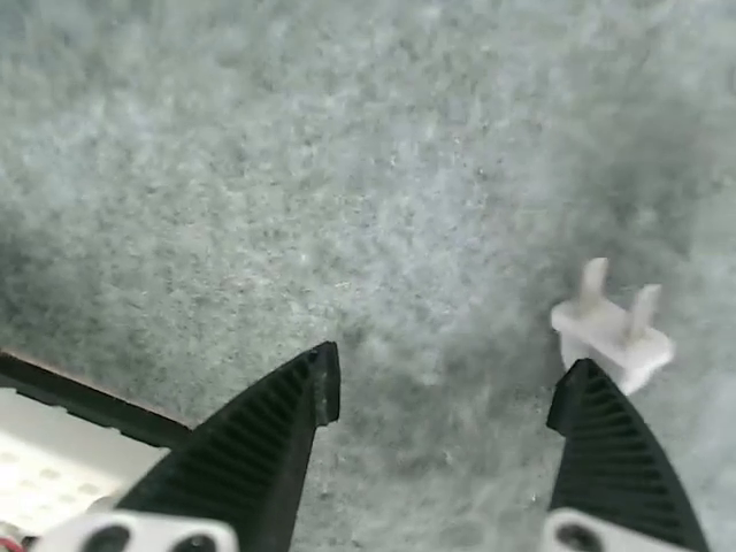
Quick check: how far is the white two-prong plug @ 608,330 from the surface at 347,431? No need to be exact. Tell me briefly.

Approximately 8 centimetres.

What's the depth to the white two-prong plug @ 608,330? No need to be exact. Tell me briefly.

12 centimetres, roughly.

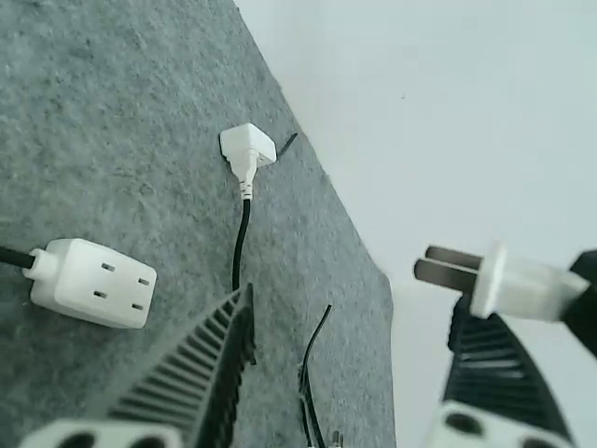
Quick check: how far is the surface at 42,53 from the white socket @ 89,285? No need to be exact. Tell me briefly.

Approximately 11 centimetres.

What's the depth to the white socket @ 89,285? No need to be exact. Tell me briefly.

17 centimetres, roughly.

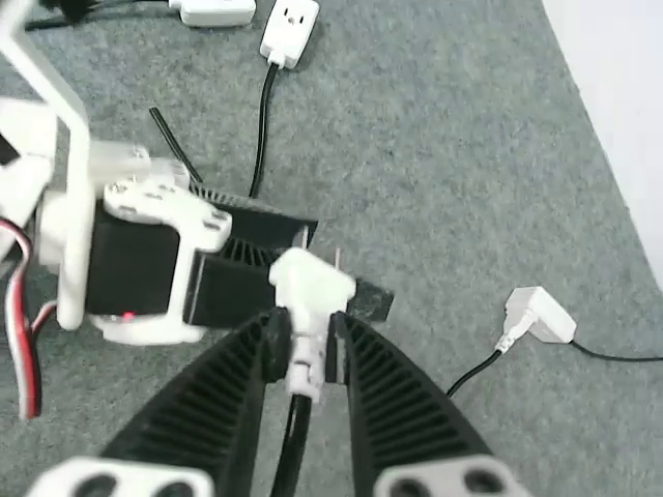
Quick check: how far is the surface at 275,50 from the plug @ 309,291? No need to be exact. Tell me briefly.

Approximately 24 centimetres.

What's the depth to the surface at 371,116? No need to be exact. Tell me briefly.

36 centimetres, roughly.

